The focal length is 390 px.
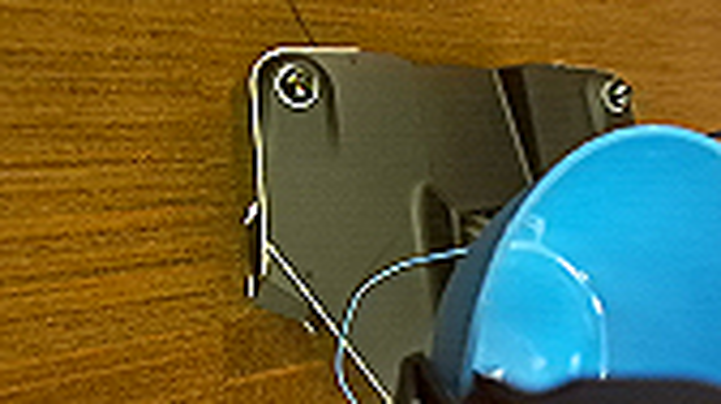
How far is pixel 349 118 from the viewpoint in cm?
50.2

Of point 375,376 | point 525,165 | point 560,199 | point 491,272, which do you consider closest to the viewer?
point 491,272

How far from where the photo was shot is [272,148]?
0.467 metres

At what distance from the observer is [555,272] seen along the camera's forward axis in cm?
17.6

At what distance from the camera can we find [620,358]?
0.548 feet

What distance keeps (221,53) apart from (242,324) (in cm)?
51.2

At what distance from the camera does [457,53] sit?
88.7cm

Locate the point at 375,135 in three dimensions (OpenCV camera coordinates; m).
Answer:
(0.020, -0.087, 0.507)

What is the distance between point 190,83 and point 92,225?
0.304 m

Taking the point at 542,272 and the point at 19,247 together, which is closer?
the point at 542,272

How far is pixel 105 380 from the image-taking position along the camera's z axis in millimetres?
658

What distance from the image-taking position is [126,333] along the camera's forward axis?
669 mm

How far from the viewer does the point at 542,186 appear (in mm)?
126

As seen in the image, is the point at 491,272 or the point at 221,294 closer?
the point at 491,272

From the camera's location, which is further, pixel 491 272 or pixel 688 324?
pixel 688 324

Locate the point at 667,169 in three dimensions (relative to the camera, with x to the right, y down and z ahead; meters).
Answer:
(0.112, -0.012, 0.142)

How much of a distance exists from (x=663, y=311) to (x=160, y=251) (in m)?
0.719

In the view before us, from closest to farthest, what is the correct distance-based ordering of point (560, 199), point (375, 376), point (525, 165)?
point (560, 199) < point (375, 376) < point (525, 165)

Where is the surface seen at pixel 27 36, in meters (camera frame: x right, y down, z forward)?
(-0.568, -0.283, 0.664)

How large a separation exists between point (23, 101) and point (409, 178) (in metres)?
0.661

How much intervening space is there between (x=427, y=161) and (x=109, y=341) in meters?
0.610

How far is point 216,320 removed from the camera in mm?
709

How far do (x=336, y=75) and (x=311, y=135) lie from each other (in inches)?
3.62
